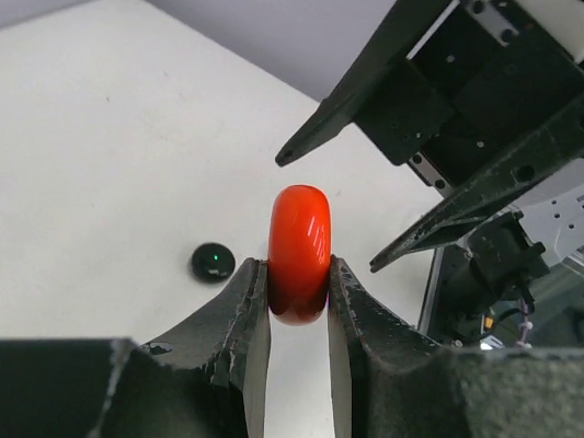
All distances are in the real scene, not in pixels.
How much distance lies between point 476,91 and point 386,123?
0.053 metres

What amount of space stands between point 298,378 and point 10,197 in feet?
1.161

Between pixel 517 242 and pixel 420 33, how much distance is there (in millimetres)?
358

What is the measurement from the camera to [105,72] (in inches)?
24.84

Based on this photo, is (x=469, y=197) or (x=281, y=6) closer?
(x=469, y=197)

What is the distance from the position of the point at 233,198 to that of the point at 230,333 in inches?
19.18

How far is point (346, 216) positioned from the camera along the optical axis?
2.035ft

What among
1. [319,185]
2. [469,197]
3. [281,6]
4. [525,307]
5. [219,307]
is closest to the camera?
[219,307]

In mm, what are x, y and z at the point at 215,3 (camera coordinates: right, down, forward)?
(-143, -402, 797)

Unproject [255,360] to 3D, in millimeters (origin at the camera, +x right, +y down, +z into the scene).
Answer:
(-8, 30, 92)

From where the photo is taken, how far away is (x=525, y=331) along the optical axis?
59.2 cm

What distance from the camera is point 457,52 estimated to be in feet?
0.723

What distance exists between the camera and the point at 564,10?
0.190 meters

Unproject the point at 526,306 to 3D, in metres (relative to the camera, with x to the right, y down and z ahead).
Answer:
(0.287, 0.106, 0.517)

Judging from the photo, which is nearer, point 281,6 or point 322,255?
point 322,255

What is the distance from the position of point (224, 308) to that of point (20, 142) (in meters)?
0.512

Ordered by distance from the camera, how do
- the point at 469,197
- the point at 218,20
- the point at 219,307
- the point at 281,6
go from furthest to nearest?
the point at 218,20
the point at 281,6
the point at 469,197
the point at 219,307

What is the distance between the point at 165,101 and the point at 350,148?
306mm

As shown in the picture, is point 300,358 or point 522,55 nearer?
point 522,55

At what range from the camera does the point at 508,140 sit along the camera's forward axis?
0.704 feet

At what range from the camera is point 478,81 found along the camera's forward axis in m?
0.211

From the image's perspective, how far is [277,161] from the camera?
20.5cm

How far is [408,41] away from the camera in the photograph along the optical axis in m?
0.201
